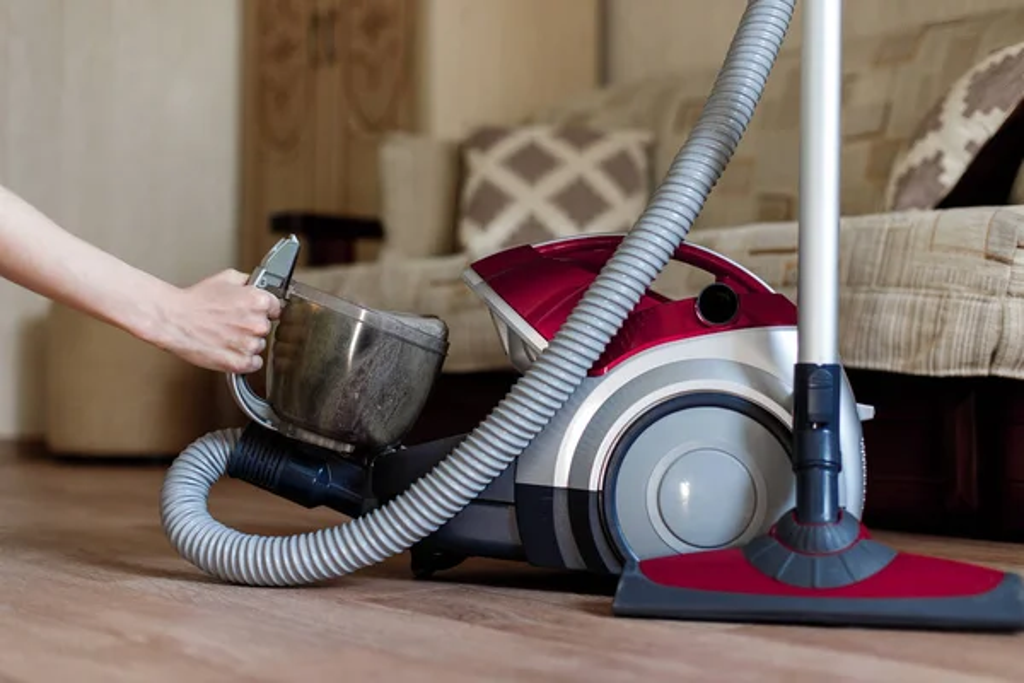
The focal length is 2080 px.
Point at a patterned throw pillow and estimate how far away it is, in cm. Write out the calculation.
Location: (550, 185)
Edge pixels: (459, 202), (649, 166)
Apparent size = sqrt((649 - 459)**2 + (202 - 166)**2) = 193 px
Physical size ~ 31.7 cm
Depth = focal length * physical size / apparent size = 2080 * 31.7 / 193 = 341.6 cm
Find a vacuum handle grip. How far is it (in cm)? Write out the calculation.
Location: (681, 255)
Edge pixels: (535, 246), (770, 287)
Apparent size = sqrt((770 - 535)**2 + (287 - 246)**2) = 239 px
Physical size ~ 21.4 cm
Depth = focal length * physical size / apparent size = 2080 * 21.4 / 239 = 186.2 cm
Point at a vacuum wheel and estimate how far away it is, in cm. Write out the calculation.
Location: (697, 477)
Edge pixels: (605, 518), (789, 436)
Apparent size = sqrt((789 - 605)**2 + (518 - 436)**2) = 201 px
Physical size ~ 17.1 cm
Depth = focal length * physical size / apparent size = 2080 * 17.1 / 201 = 177.0 cm
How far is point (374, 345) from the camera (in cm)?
181.3
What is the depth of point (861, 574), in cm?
165.3
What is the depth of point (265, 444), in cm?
190.7
